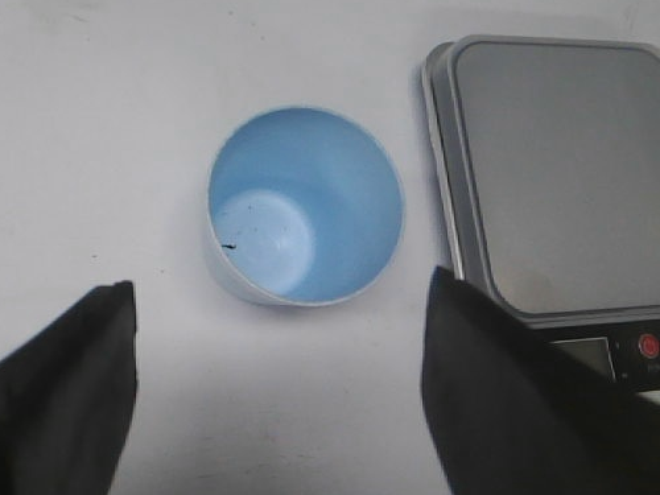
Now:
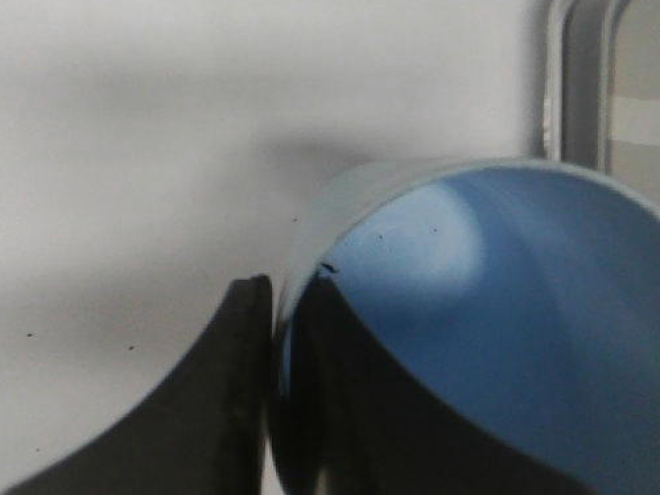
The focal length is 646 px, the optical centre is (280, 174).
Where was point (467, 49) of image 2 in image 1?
[376, 101]
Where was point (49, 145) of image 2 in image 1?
[114, 143]
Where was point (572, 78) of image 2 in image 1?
[436, 105]
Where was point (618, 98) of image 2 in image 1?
[462, 110]
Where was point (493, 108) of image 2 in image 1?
[396, 137]
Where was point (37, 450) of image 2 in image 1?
hidden
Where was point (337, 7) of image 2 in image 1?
[291, 74]
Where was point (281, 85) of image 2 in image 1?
[258, 116]
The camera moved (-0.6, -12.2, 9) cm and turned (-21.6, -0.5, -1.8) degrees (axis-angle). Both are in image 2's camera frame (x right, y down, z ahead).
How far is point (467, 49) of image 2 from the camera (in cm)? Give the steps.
Same point in image 1: (376, 101)
Lens distortion: small
With the camera's turn undone = (376, 101) rotated by (21.6, 0.5, 1.8) degrees = (401, -167)
Disparity in y = -167 − 49 = -216 px
Pixels from centre = -167 − 174 = -341 px
Depth = (focal length × move down − pixels from centre × move ahead) ÷ disparity = (646 × (-12.2) − (-341) × 9) ÷ (-216) = (-7881.2 − (-3069)) ÷ (-216) = -4812.2 ÷ (-216) = 22.3 cm
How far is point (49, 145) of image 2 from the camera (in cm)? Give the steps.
Same point in image 1: (114, 143)
Lens distortion: small
With the camera's turn undone = (114, 143) rotated by (21.6, 0.5, 1.8) degrees = (109, -124)
Disparity in y = -124 − 145 = -269 px
Pixels from centre = -124 − 174 = -298 px
Depth = (focal length × move down − pixels from centre × move ahead) ÷ disparity = (646 × (-12.2) − (-298) × 9) ÷ (-269) = (-7881.2 − (-2682)) ÷ (-269) = -5199.2 ÷ (-269) = 19.3 cm
